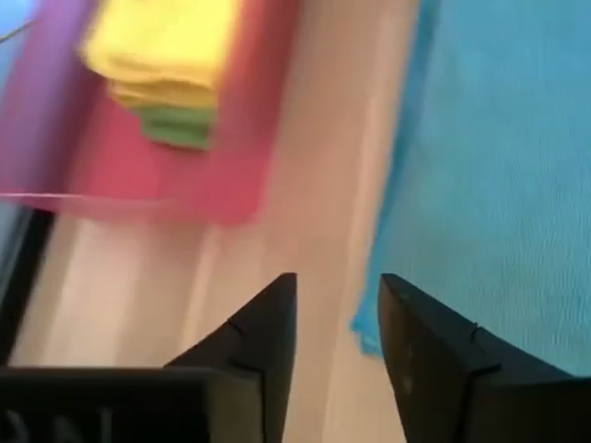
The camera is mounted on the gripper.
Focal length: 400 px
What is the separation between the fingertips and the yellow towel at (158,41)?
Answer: Approximately 20.1 centimetres
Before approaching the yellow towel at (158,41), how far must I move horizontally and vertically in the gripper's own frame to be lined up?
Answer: Left by 9.6 centimetres; up by 7.8 centimetres
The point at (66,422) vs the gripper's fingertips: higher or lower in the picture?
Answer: Lower
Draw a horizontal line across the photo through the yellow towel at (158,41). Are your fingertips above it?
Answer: No
